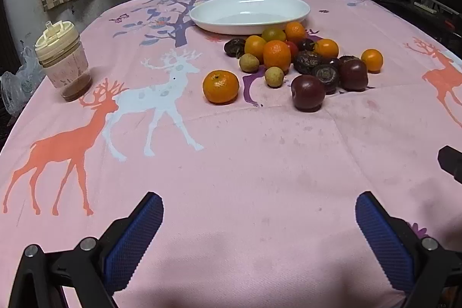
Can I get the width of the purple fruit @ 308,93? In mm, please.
It's about 39 millimeters across.

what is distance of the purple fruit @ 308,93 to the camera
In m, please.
About 0.248 meters.

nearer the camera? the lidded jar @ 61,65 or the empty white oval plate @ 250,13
It looks like the lidded jar is nearer.

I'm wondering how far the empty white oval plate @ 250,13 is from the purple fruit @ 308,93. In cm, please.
Roughly 35.1 centimeters in a straight line.

